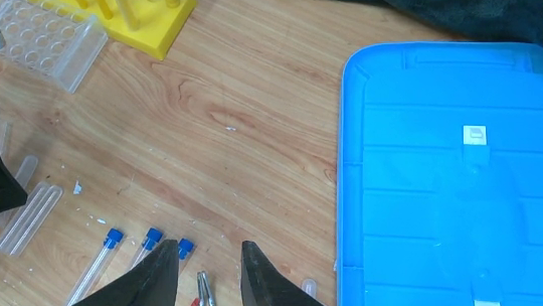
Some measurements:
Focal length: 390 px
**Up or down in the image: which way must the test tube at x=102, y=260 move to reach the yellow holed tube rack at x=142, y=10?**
up

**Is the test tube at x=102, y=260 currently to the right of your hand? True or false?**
false

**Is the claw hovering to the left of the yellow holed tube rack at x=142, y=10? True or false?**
false

